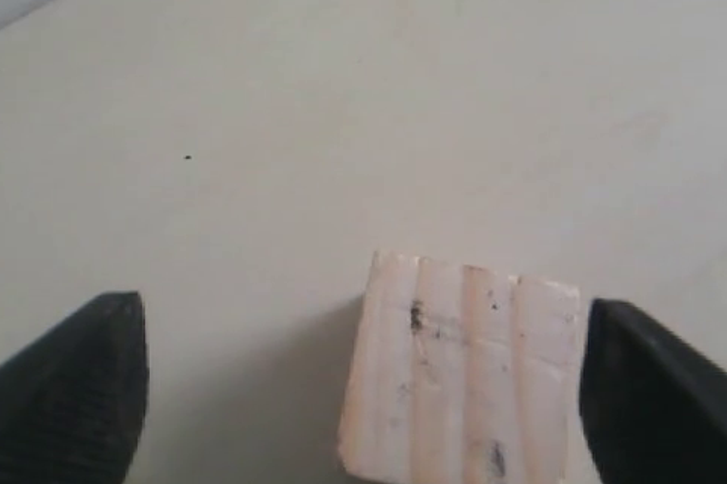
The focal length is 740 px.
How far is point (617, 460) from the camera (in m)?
0.106
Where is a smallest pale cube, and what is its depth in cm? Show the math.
Position in the image: (455, 406)
Opposite edges: (353, 362), (568, 403)
Apparent span = sqrt((568 - 353)^2 + (403 - 362)^2) = 219 px
Physical span: about 4.8 cm
Distance from the camera = focal length * physical span / apparent span = 740 * 4.8 / 219 = 16.2 cm
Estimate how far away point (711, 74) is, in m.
0.244
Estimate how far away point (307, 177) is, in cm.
23.5
